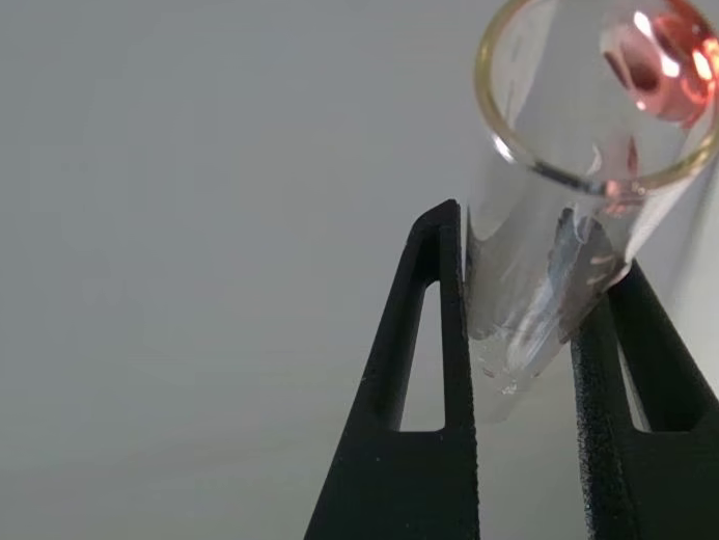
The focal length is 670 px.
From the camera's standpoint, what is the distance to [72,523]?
0.590m

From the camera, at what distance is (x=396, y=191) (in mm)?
432

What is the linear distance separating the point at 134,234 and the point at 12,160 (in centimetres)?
7.5

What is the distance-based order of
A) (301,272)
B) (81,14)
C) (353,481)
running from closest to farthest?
(353,481), (81,14), (301,272)

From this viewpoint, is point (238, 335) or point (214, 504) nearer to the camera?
point (238, 335)

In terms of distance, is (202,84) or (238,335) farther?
(238,335)

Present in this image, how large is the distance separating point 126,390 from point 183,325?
7.1cm

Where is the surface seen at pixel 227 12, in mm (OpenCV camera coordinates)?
(-67, -133, 354)

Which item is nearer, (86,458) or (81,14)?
(81,14)

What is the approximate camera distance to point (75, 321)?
0.464 meters

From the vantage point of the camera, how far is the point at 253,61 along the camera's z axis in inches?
14.65

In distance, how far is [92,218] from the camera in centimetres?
42.0

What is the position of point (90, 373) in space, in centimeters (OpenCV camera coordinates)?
(-18.2, 7.0, 49.2)

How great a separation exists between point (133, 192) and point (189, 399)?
178 mm

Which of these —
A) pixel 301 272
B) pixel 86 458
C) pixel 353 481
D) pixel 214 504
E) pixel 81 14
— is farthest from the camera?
pixel 214 504

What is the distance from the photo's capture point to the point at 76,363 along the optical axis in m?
0.485

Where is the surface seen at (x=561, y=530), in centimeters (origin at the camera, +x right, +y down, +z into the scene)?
(23.8, 30.5, 76.8)

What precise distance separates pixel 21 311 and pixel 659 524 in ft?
1.494

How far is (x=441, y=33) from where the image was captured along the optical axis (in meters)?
0.367

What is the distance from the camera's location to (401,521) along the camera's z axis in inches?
2.88

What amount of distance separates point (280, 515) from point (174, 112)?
0.405m

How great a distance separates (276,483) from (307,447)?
0.052 m

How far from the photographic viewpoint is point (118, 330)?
474 mm
